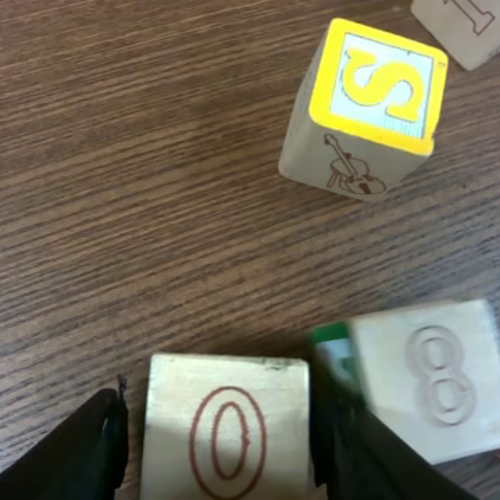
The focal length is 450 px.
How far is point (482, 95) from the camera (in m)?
0.146
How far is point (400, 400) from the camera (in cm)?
8.8
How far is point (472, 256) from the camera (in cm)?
13.2
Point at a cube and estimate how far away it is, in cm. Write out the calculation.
Position in the image: (228, 403)
Edges: (146, 427), (309, 427)
Span in pixels = 309 − 146 = 163 px
True span ≈ 3.1 cm
Depth = focal length × true span ÷ span in pixels = 450 × 3.1 ÷ 163 = 8.6 cm
